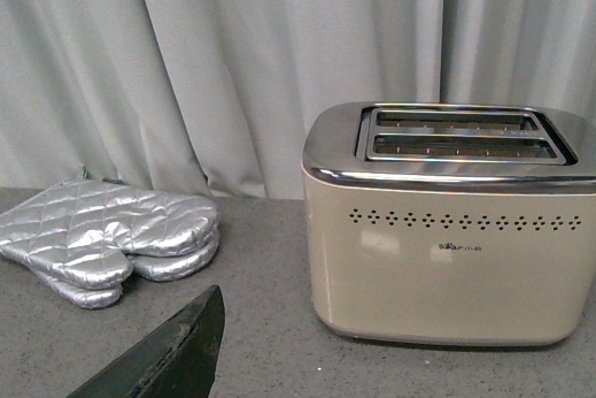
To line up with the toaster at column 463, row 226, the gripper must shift right.
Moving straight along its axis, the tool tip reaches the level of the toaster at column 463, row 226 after 204 millimetres.
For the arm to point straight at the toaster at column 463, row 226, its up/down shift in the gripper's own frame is 118 millimetres down.
